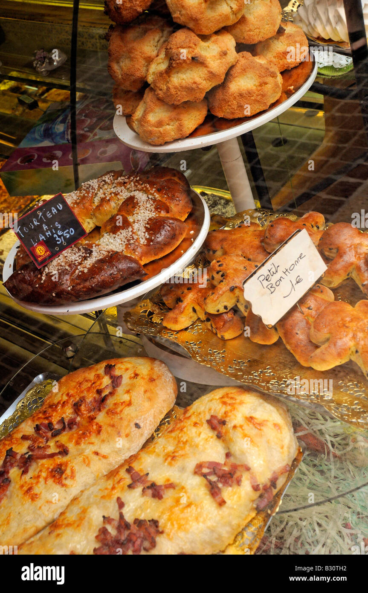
the braided brioche loaf @ (118, 236) distance to camera (cm) = 91.4
measured depth of the white cake stand @ (222, 144) (cm) = 102.6
estimated depth of the white paper price card @ (284, 277) (cm) = 81.1
camera-to-black chalkboard price sign @ (48, 230) distance (cm) = 87.4
point (340, 264) depth (from camera) (cm) = 84.9
the braided brioche loaf @ (118, 236) to the black chalkboard price sign @ (48, 230) dist (cm) = 9.2
straight-line distance the white paper price card @ (284, 277) to the white cake stand @ (222, 144) (cm) = 29.9
